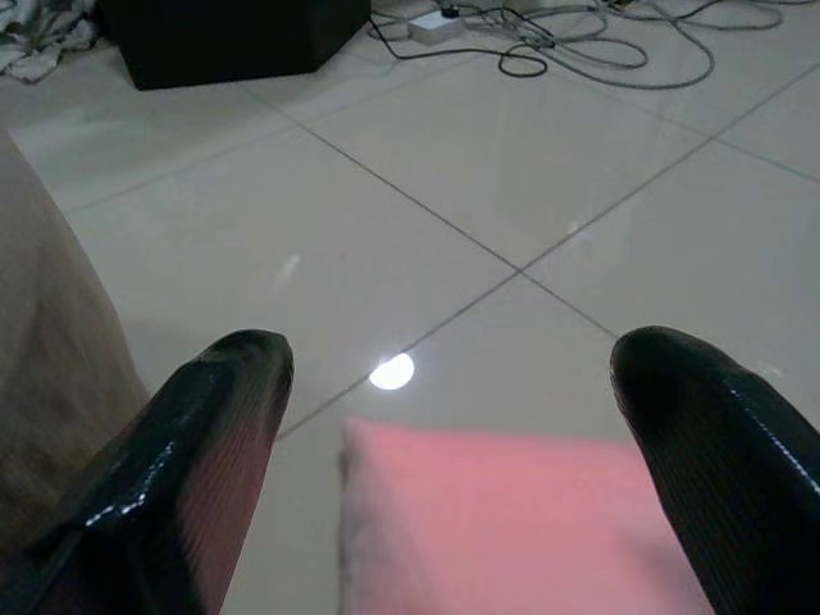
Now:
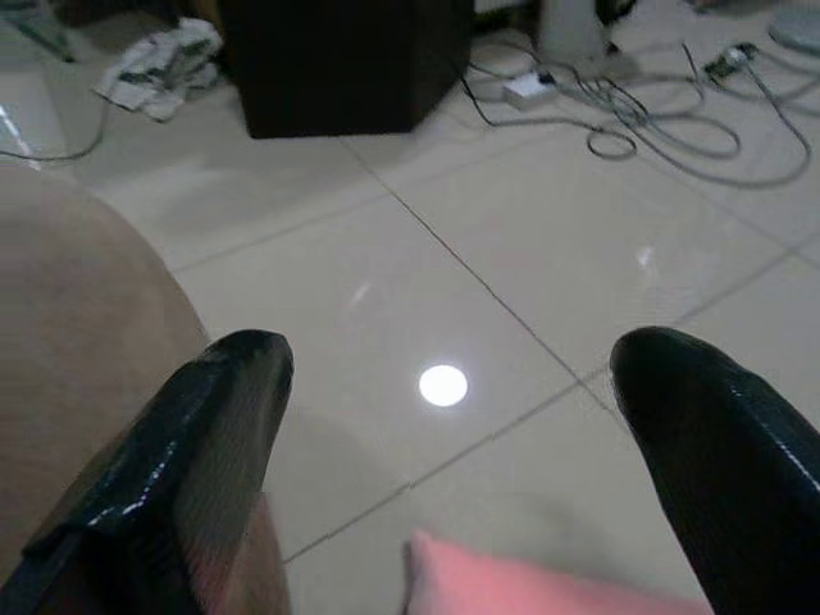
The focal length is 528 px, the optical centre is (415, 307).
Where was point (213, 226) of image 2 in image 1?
[97, 172]
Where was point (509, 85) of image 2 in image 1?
[413, 21]
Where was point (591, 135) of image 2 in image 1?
[501, 59]
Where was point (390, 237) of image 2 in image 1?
[300, 164]
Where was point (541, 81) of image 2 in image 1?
[445, 15]
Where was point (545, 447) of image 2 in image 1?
[489, 336]
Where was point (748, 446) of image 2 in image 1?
on the gripper
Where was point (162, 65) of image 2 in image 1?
[22, 20]
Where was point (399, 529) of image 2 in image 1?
[334, 439]
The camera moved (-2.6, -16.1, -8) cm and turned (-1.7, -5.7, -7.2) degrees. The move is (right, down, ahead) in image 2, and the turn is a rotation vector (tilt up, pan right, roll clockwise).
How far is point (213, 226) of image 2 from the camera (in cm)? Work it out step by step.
In image 1: (97, 172)
Lens distortion: small
Corrected for the turn = (97, 172) rotated by (1.7, 5.7, 7.2) degrees = (181, 128)
Shift in y = 128 - 226 = -98 px
Pixels from centre = 128 - 307 = -179 px
Depth = (focal length * move down - pixels from centre * move ahead) / shift = (528 * (-16.1) - (-179) * (-8)) / (-98) = (-8500.8 - 1432) / (-98) = -9932.8 / (-98) = 101.4 cm
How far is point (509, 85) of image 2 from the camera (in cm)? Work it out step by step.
In image 1: (413, 21)
Lens distortion: small
Corrected for the turn = (413, 21) rotated by (1.7, 5.7, 7.2) degrees = (504, 3)
Shift in y = 3 - 85 = -82 px
Pixels from centre = 3 - 307 = -304 px
Depth = (focal length * move down - pixels from centre * move ahead) / shift = (528 * (-16.1) - (-304) * (-8)) / (-82) = (-8500.8 - 2432) / (-82) = -10932.8 / (-82) = 133.3 cm
